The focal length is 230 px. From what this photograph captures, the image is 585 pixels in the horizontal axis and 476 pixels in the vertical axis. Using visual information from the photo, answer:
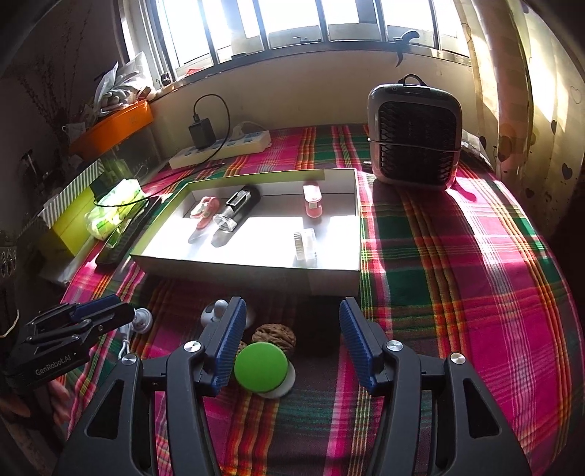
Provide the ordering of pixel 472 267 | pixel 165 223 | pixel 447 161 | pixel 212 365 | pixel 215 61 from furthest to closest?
pixel 215 61 → pixel 165 223 → pixel 447 161 → pixel 472 267 → pixel 212 365

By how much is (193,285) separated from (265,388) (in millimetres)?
137

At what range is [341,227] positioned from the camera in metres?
0.229

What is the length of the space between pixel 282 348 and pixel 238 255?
121mm

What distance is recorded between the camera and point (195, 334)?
0.173 metres

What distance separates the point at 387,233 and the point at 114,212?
0.456 m

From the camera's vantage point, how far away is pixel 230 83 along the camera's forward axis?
0.444 metres

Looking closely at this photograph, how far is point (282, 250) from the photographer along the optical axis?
0.222 metres

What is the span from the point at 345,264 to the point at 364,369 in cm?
12.8

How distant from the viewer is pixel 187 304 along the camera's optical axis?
0.642 ft

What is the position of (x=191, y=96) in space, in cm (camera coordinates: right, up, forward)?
(-27.1, 40.5, 47.1)

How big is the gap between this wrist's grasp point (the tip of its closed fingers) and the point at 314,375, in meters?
0.055

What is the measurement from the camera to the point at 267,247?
9.01 inches

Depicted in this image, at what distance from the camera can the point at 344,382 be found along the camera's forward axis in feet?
0.421

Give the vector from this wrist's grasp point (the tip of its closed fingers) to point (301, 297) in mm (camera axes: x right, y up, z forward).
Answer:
(8, -6, 52)

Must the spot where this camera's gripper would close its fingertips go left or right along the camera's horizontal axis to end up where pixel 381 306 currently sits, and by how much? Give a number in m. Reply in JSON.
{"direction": "right", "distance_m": 0.070}

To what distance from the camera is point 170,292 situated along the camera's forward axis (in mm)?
209

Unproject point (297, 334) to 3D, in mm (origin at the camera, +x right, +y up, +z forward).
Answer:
(5, -67, 160)

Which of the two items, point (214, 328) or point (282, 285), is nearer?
point (214, 328)

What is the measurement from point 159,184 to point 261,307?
0.421 metres

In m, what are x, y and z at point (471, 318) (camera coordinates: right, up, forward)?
(0.147, -0.059, 0.131)

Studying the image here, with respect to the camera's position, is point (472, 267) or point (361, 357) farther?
point (472, 267)

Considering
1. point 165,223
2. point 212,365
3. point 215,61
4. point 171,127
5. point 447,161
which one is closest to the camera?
point 212,365

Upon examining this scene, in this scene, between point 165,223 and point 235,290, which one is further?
point 165,223

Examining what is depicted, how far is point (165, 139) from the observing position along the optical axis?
0.562 meters

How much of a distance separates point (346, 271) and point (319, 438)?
0.116m

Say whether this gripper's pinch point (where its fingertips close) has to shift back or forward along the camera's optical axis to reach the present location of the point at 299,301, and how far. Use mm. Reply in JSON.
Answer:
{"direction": "forward", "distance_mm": 50}
